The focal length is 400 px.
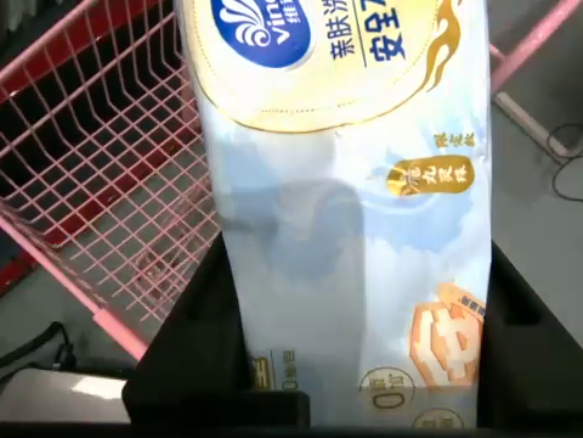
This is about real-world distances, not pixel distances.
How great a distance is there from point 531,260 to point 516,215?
0.145 meters

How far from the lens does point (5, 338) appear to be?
95.7 cm

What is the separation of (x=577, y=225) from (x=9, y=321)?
5.317ft

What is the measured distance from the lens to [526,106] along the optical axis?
4.411 ft

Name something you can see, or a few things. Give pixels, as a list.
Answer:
- pack [346,219]

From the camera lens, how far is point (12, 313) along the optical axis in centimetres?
97.2

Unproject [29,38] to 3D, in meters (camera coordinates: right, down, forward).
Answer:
(-0.411, -0.284, 0.640)

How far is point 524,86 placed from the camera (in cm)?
136.4

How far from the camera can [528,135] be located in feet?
4.230

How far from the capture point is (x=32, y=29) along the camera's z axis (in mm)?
640

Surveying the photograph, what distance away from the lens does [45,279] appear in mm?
1002

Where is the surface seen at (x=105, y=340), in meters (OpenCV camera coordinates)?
(-0.457, 0.298, 0.990)

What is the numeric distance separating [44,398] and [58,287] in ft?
1.074

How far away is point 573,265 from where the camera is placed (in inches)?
46.26

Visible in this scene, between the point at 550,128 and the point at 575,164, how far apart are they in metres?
0.157
